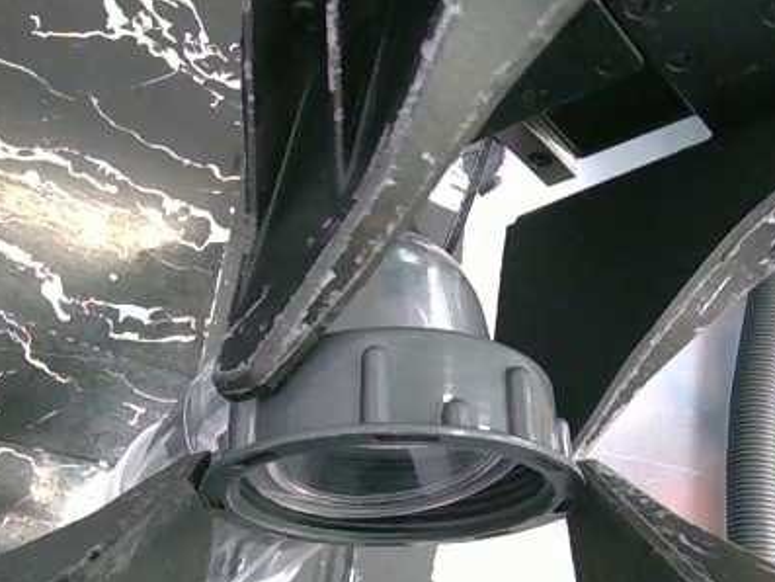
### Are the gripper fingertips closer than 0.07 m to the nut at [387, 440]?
Yes

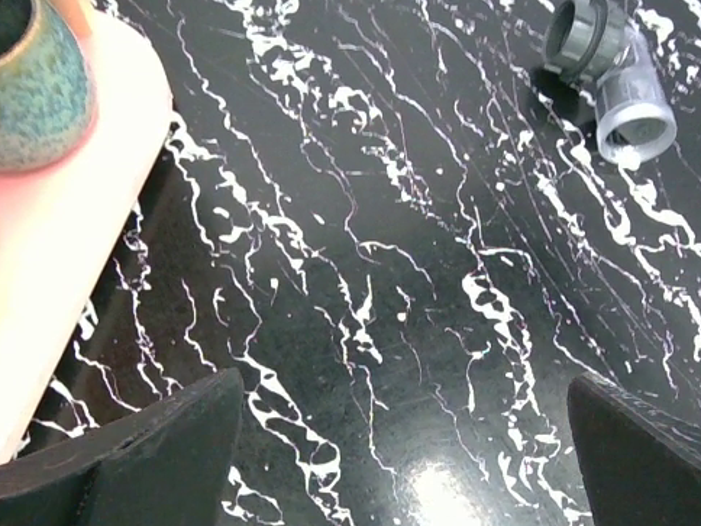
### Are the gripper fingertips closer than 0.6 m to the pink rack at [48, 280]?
Yes

